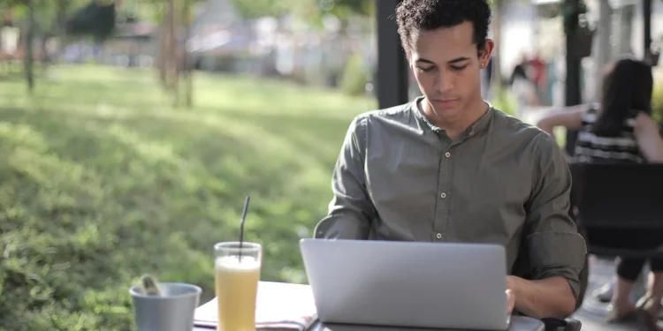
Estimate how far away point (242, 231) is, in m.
1.611
